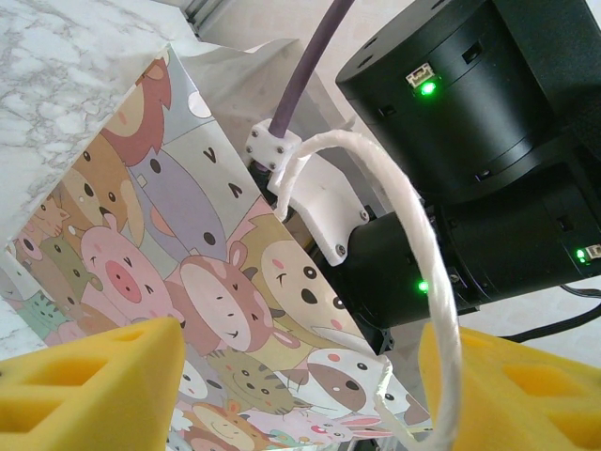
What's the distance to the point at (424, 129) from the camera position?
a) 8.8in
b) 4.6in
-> b
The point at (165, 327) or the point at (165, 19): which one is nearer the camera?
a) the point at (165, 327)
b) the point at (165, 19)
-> a
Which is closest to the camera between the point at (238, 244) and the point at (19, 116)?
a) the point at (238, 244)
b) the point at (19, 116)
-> a
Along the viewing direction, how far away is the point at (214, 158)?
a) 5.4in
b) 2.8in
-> a
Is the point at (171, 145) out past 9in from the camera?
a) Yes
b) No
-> b
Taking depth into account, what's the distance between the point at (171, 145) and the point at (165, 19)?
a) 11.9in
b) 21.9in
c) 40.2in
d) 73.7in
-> b
